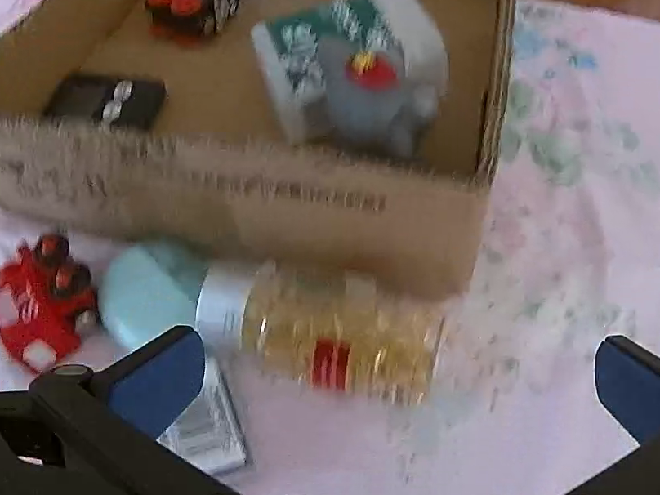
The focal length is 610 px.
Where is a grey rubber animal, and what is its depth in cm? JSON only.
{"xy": [383, 116], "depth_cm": 22.4}
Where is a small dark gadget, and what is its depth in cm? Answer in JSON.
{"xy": [93, 97], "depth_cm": 30.1}
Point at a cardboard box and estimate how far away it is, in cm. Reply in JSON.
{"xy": [216, 178], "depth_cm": 21.9}
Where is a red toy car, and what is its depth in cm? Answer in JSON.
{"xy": [43, 296], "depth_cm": 22.2}
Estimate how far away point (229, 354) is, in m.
0.242
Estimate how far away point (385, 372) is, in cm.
21.0
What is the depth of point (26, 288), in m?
0.225
